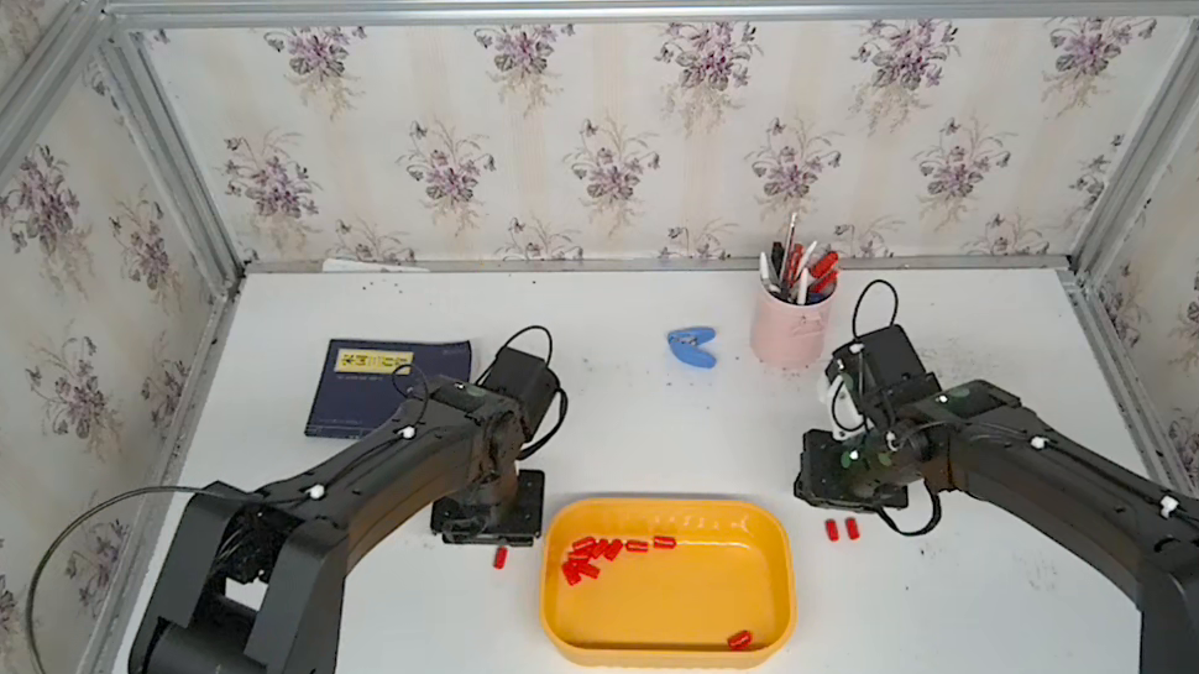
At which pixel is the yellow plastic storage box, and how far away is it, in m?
(628, 585), 0.932 m
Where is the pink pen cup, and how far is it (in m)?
(784, 335), 1.068 m
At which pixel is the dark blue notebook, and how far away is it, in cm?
(365, 386), 107.8 cm
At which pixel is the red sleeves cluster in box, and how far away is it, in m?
(580, 565), 0.945 m
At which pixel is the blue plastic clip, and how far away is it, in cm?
(687, 343), 112.4 cm
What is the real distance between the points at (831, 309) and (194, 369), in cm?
81.4
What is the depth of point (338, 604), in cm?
50.0
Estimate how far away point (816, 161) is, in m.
1.167
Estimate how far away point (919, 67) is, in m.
1.068
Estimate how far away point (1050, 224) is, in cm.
124.0
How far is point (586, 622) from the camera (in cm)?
92.4
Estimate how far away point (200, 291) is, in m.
1.218
